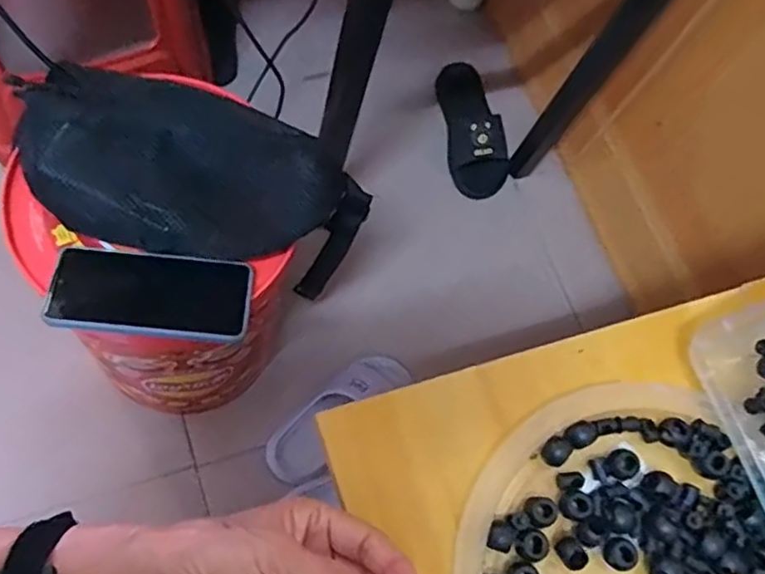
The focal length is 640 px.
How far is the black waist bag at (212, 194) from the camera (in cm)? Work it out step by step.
Edges: (18, 120), (367, 217)
Real span ~ 31.7 cm
Apparent span = sqrt((367 - 18)**2 + (217 - 120)**2) = 362 px
Depth = focal length * real span / apparent span = 640 * 31.7 / 362 = 56.0 cm
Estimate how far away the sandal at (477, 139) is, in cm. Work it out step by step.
Edges: (460, 62), (485, 199)
Real span ~ 22.8 cm
Apparent span = sqrt((485 - 460)**2 + (199 - 62)**2) = 139 px
Depth = focal length * real span / apparent span = 640 * 22.8 / 139 = 105.0 cm
